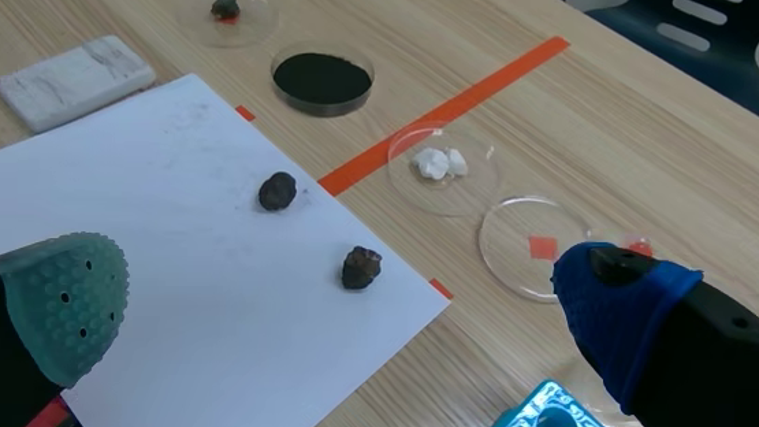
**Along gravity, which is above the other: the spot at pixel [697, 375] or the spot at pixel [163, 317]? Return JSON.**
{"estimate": "spot at pixel [697, 375]"}

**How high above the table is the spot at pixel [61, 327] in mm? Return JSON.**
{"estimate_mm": 218}

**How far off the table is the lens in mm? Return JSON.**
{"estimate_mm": 309}

